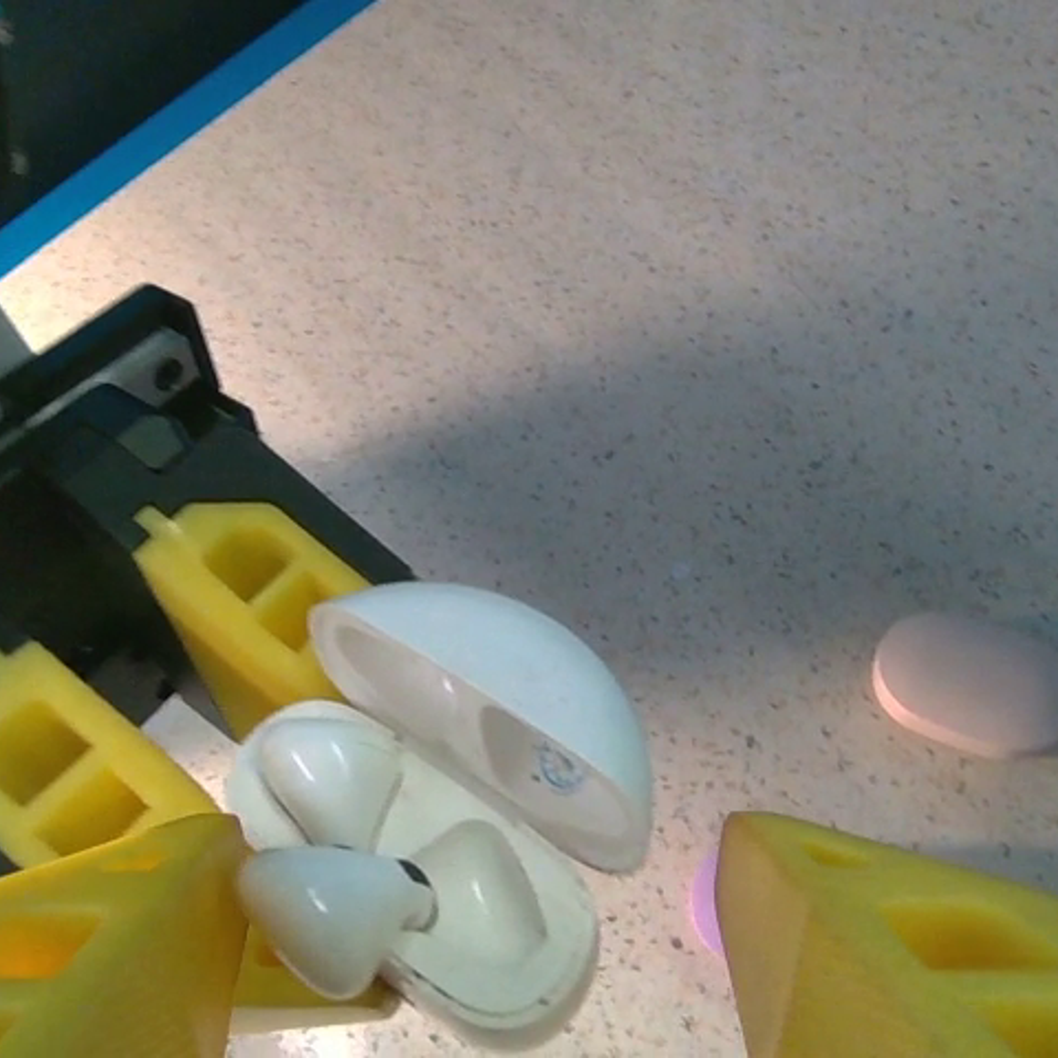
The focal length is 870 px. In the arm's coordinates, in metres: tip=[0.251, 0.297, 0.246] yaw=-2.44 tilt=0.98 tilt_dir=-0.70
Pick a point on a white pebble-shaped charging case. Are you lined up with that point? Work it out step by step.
White pebble-shaped charging case: pixel (521, 737)
Spot straight below the gripper: (481, 858)
Offset right in the picture ≈ 0.006 m
Offset up in the picture ≈ 0.010 m
Picture right, in the arm's axes = (cos(yaw), sin(yaw)) = (cos(-2.44), sin(-2.44)) = (-0.764, -0.645)
Picture up, in the arm's axes = (-sin(yaw), cos(yaw)) = (0.645, -0.764)
Move = offset right · picture right + offset up · picture up = 0.006 · (-0.764, -0.645) + 0.010 · (0.645, -0.764) = (0.002, -0.012) m
Target = tip + move = (0.251, 0.297) + (0.002, -0.012) = (0.253, 0.285) m
Length of the move = √(0.002² + (-0.012)²) = 0.012 m
Lined up (within 0.02 m)? 0.012 < 0.02, so yes
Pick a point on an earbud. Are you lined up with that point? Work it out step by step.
Earbud: pixel (329, 909)
Spot straight below the gripper: (481, 858)
Offset right in the picture ≈ -0.012 m
Offset up in the picture ≈ -0.005 m
Picture right, in the arm's axes = (cos(yaw), sin(yaw)) = (cos(-2.44), sin(-2.44)) = (-0.764, -0.645)
Picture up, in the arm's axes = (-sin(yaw), cos(yaw)) = (0.645, -0.764)
Move = offset right · picture right + offset up · picture up = -0.012 · (-0.764, -0.645) + (-0.005) · (0.645, -0.764) = (0.006, 0.012) m
Target = tip + move = (0.251, 0.297) + (0.006, 0.012) = (0.257, 0.309) m
Length of the move = √(0.006² + 0.012²) = 0.013 m
Lined up (within 0.02 m)? 0.013 < 0.02, so yes
